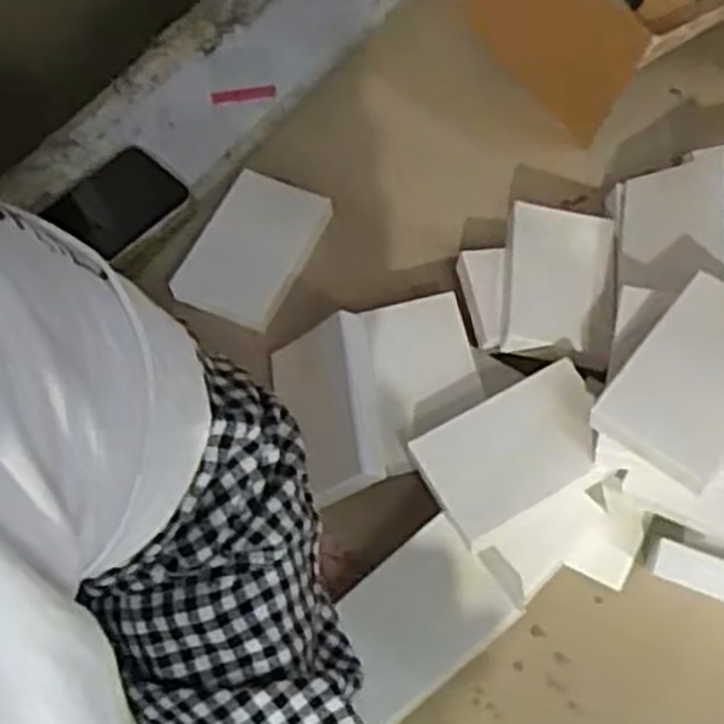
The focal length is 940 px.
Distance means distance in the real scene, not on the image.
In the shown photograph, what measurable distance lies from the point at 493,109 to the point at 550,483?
343 mm

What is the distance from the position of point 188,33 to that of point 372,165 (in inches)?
8.64

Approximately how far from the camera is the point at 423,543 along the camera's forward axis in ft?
1.743

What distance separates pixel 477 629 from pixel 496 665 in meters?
0.048

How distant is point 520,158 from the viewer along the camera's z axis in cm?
71.0

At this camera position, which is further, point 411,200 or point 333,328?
point 411,200

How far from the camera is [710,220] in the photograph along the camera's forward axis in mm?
596

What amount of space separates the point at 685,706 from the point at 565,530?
0.406ft

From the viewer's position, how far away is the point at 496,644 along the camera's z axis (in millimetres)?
552

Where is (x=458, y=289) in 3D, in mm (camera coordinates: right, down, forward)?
(68, -51, 649)

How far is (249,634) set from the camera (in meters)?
0.371

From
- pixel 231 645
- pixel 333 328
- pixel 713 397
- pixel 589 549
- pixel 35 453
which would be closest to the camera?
pixel 35 453

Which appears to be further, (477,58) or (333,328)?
(477,58)

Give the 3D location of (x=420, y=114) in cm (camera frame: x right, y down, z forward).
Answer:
(4.7, -20.0, 75.2)

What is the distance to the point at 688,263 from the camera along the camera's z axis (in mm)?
556

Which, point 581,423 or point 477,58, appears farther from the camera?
point 477,58

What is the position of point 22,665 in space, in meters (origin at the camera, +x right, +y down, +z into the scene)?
(-0.078, 0.070, 0.225)

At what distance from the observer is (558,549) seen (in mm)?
536

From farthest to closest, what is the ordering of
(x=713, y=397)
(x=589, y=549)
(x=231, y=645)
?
(x=589, y=549) > (x=713, y=397) > (x=231, y=645)

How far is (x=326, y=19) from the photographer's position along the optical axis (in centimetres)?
80.6

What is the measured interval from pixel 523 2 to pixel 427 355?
0.327 m

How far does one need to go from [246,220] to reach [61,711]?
47.1 cm

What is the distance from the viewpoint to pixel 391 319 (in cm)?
62.0
